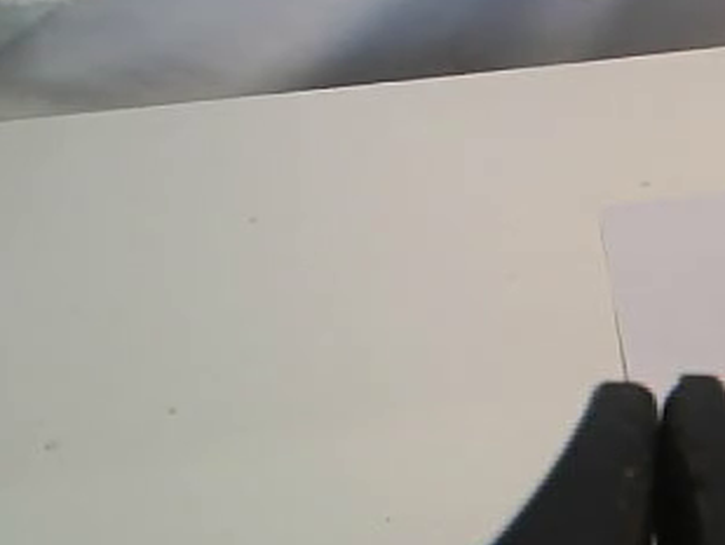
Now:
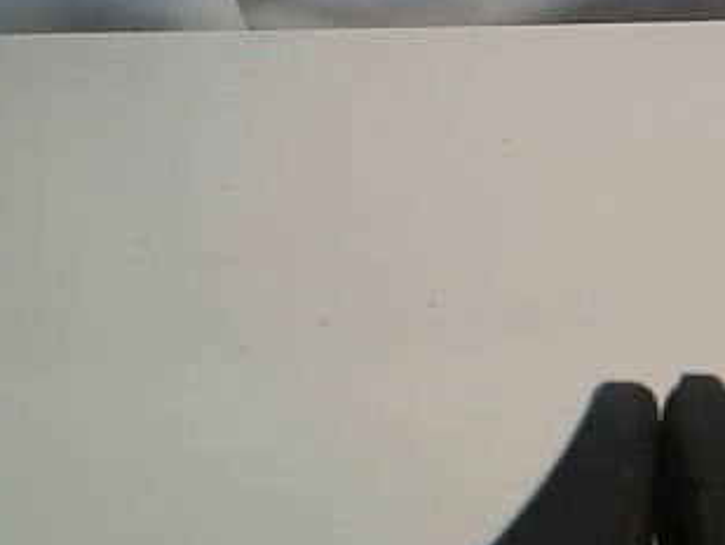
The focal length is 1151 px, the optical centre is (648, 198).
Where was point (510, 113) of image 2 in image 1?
[255, 191]
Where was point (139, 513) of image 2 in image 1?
out of view
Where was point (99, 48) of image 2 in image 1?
out of view
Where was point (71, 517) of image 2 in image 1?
out of view
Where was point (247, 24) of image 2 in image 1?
out of view
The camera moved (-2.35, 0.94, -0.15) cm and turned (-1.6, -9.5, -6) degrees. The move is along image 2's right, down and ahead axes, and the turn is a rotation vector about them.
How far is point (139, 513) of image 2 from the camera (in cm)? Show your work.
Match in image 1: out of view, so can't triangulate
Depth by eye ≈ 38.4 cm
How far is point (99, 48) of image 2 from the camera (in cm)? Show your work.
Match in image 1: out of view, so can't triangulate
Depth by eye ≈ 72.5 cm
